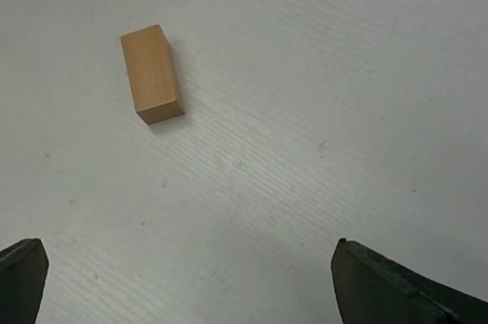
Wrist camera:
Is the block's width bigger than 5cm? Format: JSON
=> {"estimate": false}
What is the length of the block at its widest or tallest, whichever is longer? I need it in cm. Roughly is fine. Format: JSON
=> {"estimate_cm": 5}
